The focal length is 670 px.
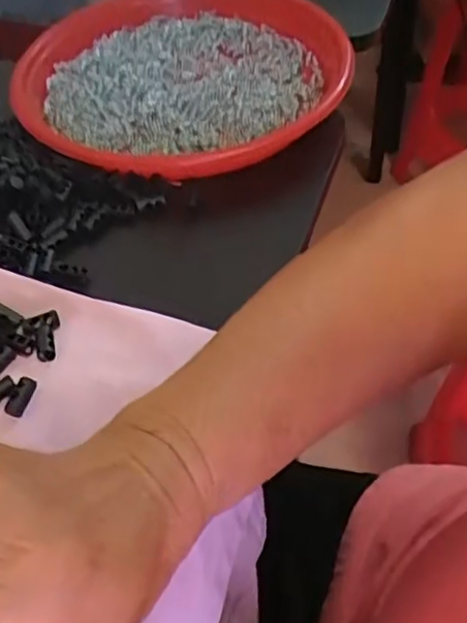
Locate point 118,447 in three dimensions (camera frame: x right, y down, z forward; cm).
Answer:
(-4.1, 4.9, 24.2)

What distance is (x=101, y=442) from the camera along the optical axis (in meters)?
0.25

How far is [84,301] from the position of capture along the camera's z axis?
13.95 inches

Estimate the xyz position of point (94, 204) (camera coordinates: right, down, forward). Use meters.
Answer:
(-0.086, -0.066, 0.411)

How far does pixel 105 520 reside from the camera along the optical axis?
20.6 cm

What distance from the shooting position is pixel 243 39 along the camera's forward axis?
1.670 feet

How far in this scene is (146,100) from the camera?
18.49 inches

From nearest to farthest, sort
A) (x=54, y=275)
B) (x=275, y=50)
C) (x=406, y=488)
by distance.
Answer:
(x=54, y=275), (x=406, y=488), (x=275, y=50)

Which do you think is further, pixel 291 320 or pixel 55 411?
pixel 55 411

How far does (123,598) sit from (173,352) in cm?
15.0

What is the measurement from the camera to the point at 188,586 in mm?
275

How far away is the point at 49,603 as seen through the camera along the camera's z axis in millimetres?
178

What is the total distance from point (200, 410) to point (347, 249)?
10.6cm

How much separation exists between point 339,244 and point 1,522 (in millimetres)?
194

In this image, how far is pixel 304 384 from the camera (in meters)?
0.27

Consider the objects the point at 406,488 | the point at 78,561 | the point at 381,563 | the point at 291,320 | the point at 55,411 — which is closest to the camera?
the point at 78,561

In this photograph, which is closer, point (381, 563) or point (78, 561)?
point (78, 561)

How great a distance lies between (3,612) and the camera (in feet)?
0.57

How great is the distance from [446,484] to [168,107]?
31.7 cm

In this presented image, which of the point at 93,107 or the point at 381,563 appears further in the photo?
the point at 93,107

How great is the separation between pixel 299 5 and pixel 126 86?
146 mm

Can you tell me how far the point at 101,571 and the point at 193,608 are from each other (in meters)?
0.10

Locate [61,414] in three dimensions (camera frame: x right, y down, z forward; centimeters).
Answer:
(-8.1, 4.9, 31.7)
